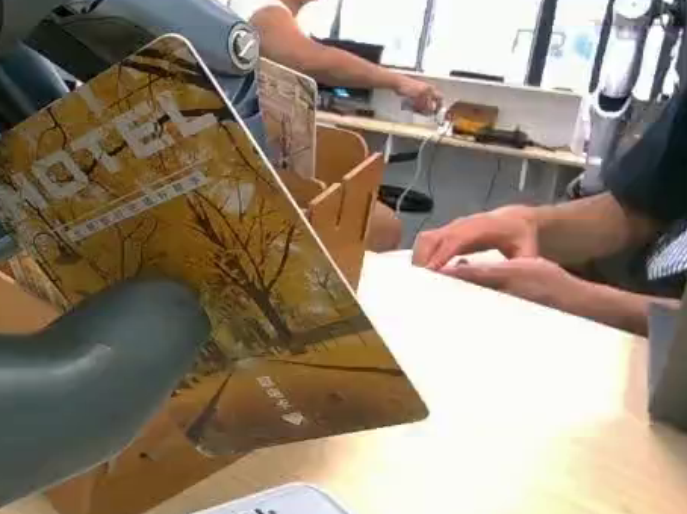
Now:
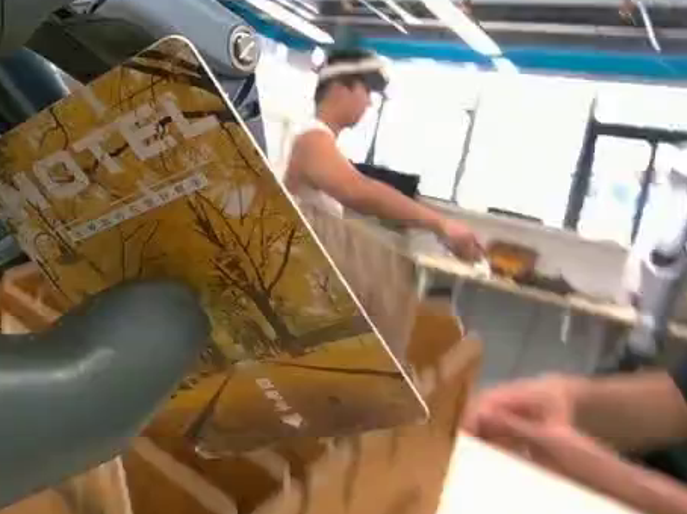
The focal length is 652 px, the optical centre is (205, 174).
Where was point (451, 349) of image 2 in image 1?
[356, 162]
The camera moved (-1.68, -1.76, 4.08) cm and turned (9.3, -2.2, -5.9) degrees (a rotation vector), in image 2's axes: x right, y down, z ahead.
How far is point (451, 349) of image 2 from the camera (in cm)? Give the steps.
Same point in image 1: (356, 162)
Lens distortion: small
Corrected for the turn = (356, 162) rotated by (-9.3, 2.2, 5.9) degrees = (380, 286)
Disparity in x = 380 - 451 = -71 px
Pixels from centre = 380 - 205 = 175 px
Depth = (focal length × move right - pixels from centre × move ahead) / disparity = (652 × (-1.68) - 175 × 4.08) / (-71) = (-1095.36 - 714) / (-71) = -1809.36 / (-71) = 25.5 cm
